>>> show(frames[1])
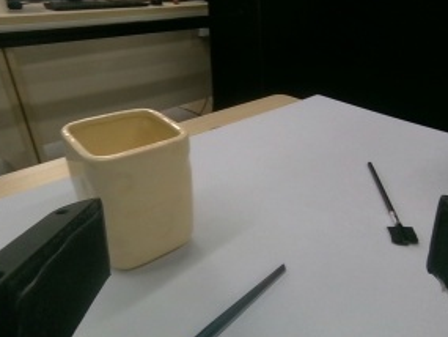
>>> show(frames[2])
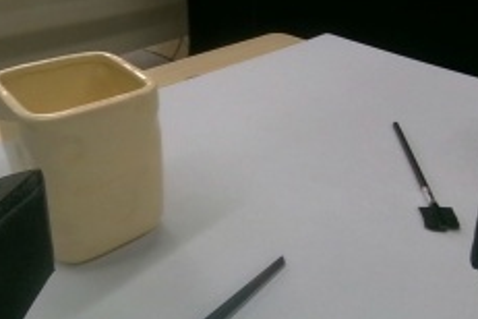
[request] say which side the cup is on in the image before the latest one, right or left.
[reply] left
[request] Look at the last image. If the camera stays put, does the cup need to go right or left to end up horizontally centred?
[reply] right
